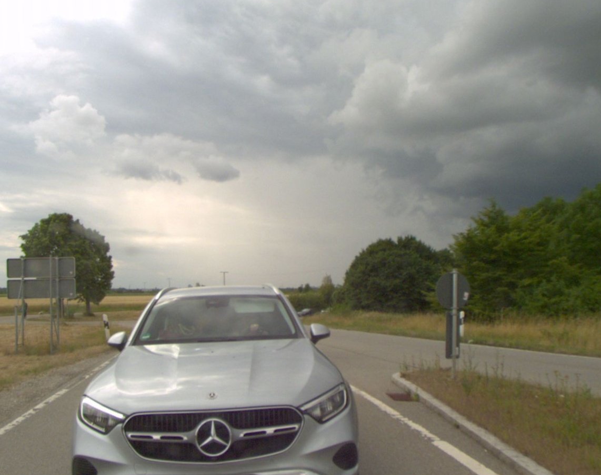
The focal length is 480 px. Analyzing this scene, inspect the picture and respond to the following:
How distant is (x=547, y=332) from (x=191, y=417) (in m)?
16.9

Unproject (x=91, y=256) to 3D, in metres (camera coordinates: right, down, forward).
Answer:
(-17.14, 1.57, 37.58)

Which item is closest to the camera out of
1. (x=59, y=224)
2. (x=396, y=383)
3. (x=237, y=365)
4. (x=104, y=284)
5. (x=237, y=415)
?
(x=237, y=415)

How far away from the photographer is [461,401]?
6.14 meters

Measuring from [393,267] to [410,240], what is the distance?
39.8 ft

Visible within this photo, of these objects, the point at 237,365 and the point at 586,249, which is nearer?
the point at 237,365

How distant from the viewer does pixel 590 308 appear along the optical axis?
22874 millimetres

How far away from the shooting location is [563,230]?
3020 centimetres

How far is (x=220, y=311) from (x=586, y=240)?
94.3 ft

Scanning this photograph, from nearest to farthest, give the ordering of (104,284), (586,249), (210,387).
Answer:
(210,387) < (586,249) < (104,284)

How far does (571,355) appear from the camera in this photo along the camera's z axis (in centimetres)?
1313

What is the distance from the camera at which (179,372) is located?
344cm

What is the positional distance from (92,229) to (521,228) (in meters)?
34.9

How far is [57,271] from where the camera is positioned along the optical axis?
13.9 meters

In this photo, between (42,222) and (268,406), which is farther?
(42,222)

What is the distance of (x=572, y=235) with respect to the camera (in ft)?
94.9

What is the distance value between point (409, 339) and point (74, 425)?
1778 centimetres

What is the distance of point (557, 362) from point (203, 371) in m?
11.3

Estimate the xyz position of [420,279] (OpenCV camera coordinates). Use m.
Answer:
(9.89, 3.76, 41.77)

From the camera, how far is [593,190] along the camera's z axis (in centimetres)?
2916

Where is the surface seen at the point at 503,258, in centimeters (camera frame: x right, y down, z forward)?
(994, 122, 2514)

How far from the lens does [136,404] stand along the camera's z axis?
2.69 meters

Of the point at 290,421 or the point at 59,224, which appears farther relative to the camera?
the point at 59,224
